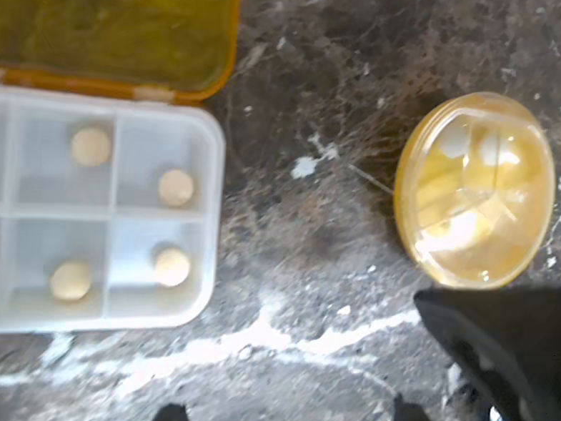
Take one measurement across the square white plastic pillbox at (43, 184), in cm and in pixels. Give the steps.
Physical span: about 6.6 cm
Opposite edges: (33, 330), (50, 92)
Span in pixels = sqrt((50 - 33)^2 + (330 - 92)^2) = 239 px
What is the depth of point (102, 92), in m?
0.15
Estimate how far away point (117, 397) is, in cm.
16.6
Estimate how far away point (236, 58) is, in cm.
17.3
